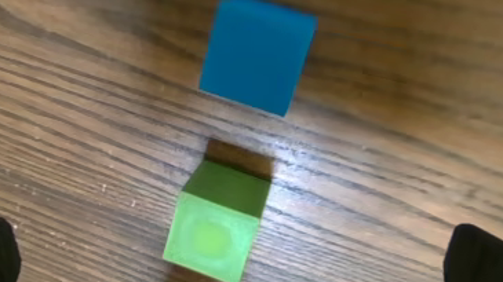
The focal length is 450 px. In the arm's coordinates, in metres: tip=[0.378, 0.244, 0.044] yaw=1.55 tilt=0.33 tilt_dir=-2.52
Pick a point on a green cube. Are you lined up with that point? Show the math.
Green cube: at (222, 200)
Spot straight below the gripper: (265, 157)
Gap right in the image ≈ -0.010 m
Gap up in the image ≈ -0.008 m
Image right, in the arm's axes = (cos(yaw), sin(yaw)) = (cos(1.55), sin(1.55)) = (0.021, 1.000)
Image up, in the arm's axes = (-sin(yaw), cos(yaw)) = (-1.000, 0.021)
Move = gap right × image right + gap up × image up = -0.010 × (0.021, 1.000) + (-0.008) × (-1.000, 0.021) = (0.008, -0.010) m
Goal = tip + move = (0.378, 0.244) + (0.008, -0.010) = (0.386, 0.234) m
Length of the move = √(0.008² + (-0.010)²) = 0.013 m
Lined up (within 0.02 m)? 0.013 < 0.02, so yes
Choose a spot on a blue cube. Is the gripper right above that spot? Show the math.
Blue cube: at (262, 32)
Spot straight below the gripper: (265, 157)
Gap right in the image ≈ 0.001 m
Gap up in the image ≈ 0.044 m
Image right, in the arm's axes = (cos(yaw), sin(yaw)) = (cos(1.55), sin(1.55)) = (0.021, 1.000)
Image up, in the arm's axes = (-sin(yaw), cos(yaw)) = (-1.000, 0.021)
Move = gap right × image right + gap up × image up = 0.001 × (0.021, 1.000) + 0.044 × (-1.000, 0.021) = (-0.044, 0.002) m
Goal = tip + move = (0.378, 0.244) + (-0.044, 0.002) = (0.334, 0.246) m
Length of the move = √((-0.044)² + 0.002²) = 0.044 m
Lined up (within 0.02 m)? 0.044 ≥ 0.02, so no
